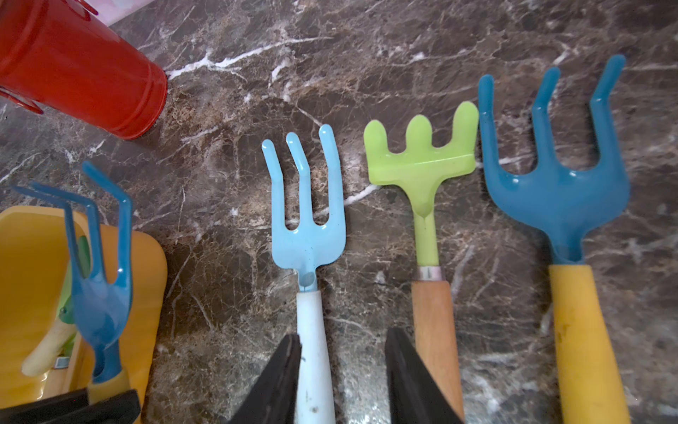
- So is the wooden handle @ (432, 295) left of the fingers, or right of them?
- right
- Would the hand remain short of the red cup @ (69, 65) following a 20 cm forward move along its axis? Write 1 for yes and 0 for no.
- 0
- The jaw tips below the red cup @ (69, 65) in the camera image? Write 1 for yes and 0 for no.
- 1
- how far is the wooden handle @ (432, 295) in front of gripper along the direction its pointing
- 4.4 cm
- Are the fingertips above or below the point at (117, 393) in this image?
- above
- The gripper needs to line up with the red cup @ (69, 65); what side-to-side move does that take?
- left: 23.3 cm
